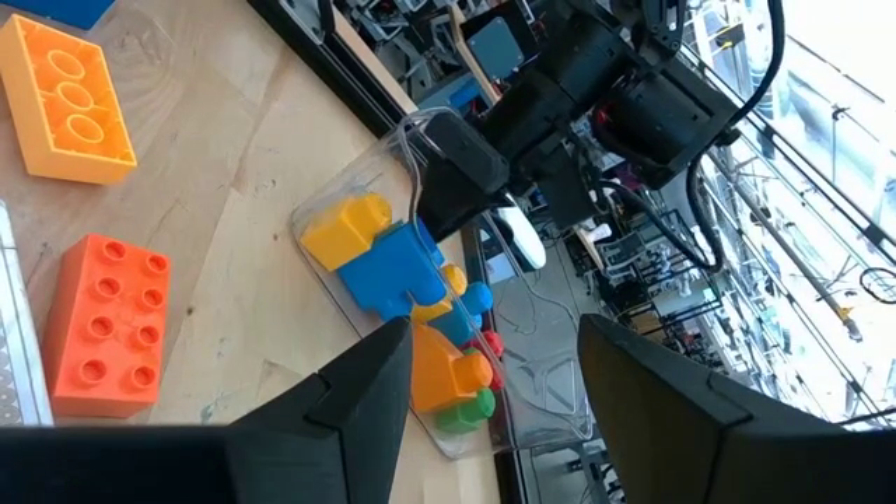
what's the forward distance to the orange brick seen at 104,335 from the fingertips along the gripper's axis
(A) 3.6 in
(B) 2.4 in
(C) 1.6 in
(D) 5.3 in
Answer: (C)
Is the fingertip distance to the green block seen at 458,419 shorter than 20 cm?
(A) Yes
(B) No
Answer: (B)
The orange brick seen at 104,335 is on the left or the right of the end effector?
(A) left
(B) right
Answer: (A)
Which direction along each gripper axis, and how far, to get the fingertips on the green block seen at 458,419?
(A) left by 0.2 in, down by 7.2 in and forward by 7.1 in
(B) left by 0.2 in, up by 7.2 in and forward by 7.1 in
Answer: (A)
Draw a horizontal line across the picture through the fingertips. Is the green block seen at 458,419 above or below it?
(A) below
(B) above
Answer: (A)
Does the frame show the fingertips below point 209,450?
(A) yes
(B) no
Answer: (B)
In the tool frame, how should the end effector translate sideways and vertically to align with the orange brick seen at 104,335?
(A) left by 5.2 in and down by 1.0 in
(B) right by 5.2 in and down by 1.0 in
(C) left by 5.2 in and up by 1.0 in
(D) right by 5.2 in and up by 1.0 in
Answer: (A)
